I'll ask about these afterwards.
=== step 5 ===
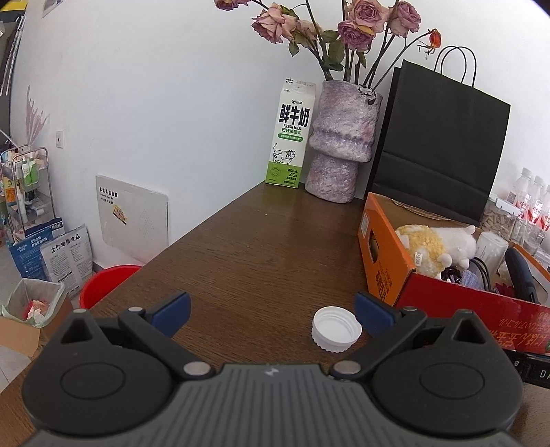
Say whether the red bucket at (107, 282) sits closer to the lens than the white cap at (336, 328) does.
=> no
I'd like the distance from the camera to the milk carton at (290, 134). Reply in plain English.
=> I'd estimate 50.1 cm.
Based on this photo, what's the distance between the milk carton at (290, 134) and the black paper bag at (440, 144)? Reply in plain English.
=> 30.6 cm or so.
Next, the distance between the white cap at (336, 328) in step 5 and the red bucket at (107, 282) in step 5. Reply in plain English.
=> That's roughly 94.0 cm.
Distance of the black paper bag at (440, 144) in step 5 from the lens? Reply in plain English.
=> About 39.9 cm.
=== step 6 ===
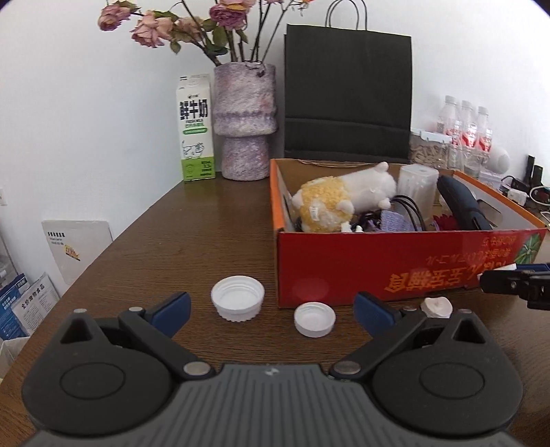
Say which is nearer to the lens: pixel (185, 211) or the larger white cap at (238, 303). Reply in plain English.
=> That's the larger white cap at (238, 303).
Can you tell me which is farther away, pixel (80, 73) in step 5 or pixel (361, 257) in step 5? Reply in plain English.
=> The more distant is pixel (80, 73) in step 5.
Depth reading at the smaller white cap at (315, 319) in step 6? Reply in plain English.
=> The depth is 17.9 cm.
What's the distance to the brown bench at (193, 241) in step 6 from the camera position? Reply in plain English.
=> It's about 30.2 cm away.
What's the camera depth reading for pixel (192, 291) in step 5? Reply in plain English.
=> 22.4 cm or so.
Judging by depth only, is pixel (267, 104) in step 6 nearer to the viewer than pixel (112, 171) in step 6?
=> yes
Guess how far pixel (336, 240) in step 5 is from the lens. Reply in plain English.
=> Its depth is about 36.2 cm.
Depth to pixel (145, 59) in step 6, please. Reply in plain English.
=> Approximately 49.5 cm.
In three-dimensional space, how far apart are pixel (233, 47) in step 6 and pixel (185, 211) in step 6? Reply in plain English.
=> Looks like 31.5 cm.
